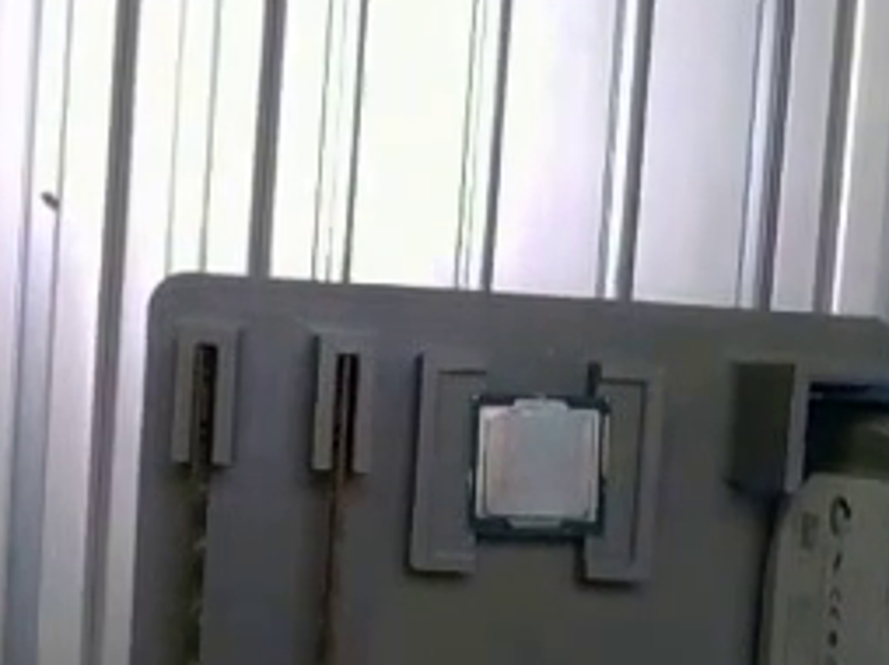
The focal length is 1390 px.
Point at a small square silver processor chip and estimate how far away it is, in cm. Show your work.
Position in the image: (537, 449)
Endpoints: (539, 400), (539, 533)
Apparent span = 533 - 400 = 133 px
Physical span ≈ 3.5 cm
Depth = focal length * physical span / apparent span = 1390 * 3.5 / 133 = 36.6 cm
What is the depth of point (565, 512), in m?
0.365
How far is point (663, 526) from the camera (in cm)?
37.5
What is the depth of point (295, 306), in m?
0.369
